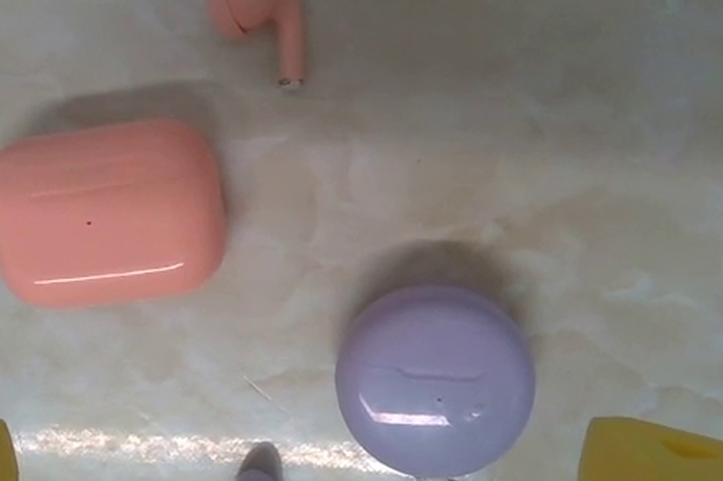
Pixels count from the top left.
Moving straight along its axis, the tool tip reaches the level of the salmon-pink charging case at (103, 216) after 0.068 metres.
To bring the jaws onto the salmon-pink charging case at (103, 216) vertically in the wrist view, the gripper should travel 0.004 metres up.
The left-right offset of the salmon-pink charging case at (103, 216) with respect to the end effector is 0.046 metres left.
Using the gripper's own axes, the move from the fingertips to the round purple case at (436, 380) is 0.033 metres right, 0.031 metres down and 0.051 metres forward.
